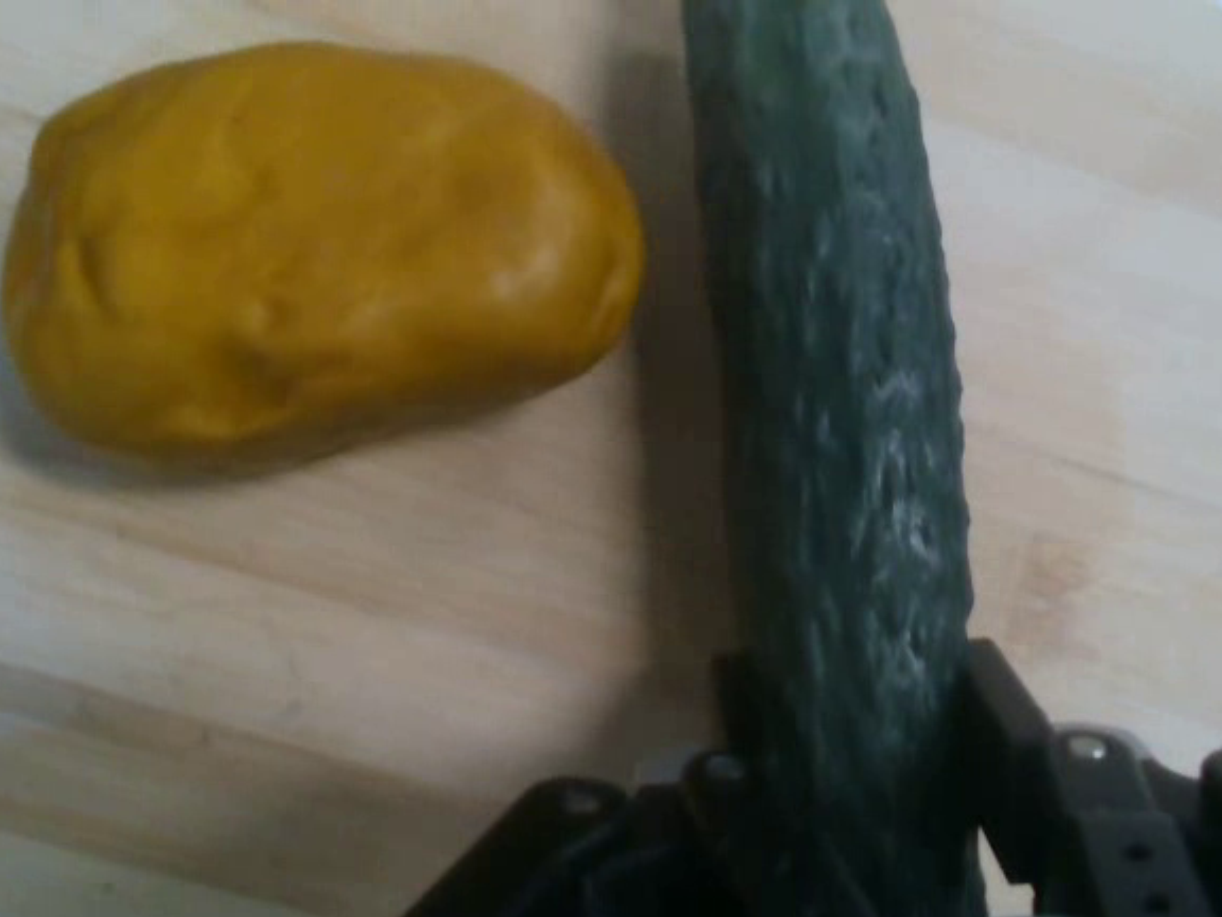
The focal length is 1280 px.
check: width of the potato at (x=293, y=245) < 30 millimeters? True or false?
false
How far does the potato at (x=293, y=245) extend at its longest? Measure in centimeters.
approx. 8.9 centimeters
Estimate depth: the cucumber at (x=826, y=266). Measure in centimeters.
approx. 17.0 centimeters
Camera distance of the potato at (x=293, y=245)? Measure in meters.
approx. 0.169 meters
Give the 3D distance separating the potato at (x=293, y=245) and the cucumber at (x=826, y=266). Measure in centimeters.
approx. 7.0 centimeters
